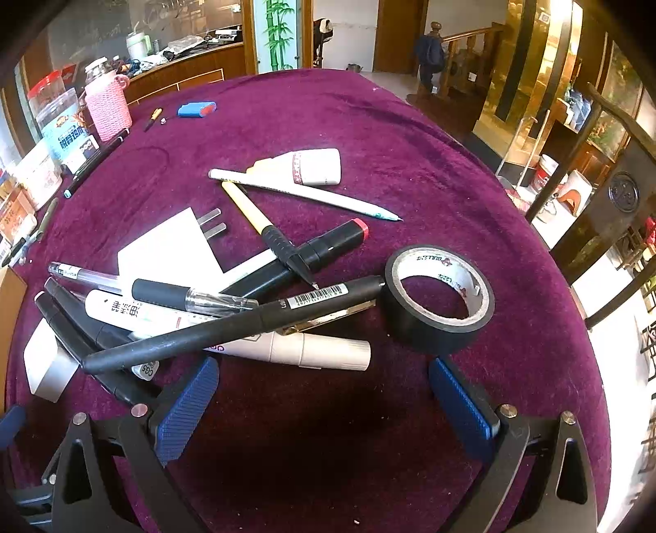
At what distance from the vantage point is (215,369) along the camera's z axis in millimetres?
102

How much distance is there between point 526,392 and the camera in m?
0.098

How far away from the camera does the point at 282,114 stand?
27.1 cm

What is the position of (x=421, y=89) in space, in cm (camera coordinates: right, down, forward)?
(121.2, -240.5, 228.1)

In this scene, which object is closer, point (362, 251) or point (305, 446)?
point (305, 446)

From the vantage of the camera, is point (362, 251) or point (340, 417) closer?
point (340, 417)

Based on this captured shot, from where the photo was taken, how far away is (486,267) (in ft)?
0.471

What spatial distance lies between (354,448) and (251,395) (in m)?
0.052

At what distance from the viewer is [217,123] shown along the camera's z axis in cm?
26.7

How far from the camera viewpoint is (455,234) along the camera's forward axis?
15.9 centimetres

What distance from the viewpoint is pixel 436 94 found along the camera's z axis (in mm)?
2208

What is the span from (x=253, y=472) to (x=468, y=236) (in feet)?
0.631

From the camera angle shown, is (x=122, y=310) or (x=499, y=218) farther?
(x=499, y=218)

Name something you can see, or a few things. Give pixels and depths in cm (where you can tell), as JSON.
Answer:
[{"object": "blue battery pack", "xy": [197, 110], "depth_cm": 28.1}, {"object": "white marker", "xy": [295, 349], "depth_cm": 10.2}, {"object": "small glue bottle", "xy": [304, 166], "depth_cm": 16.6}, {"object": "white pen", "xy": [304, 193], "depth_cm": 16.6}, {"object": "pink knit-covered jar", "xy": [109, 107]}, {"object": "long black pen", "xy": [230, 324], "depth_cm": 9.0}]

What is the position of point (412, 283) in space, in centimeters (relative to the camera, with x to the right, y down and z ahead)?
(5.0, 0.1, 13.7)

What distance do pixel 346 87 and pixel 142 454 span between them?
0.507 meters

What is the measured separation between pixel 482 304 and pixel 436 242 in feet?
0.200

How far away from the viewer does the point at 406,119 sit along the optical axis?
252 mm
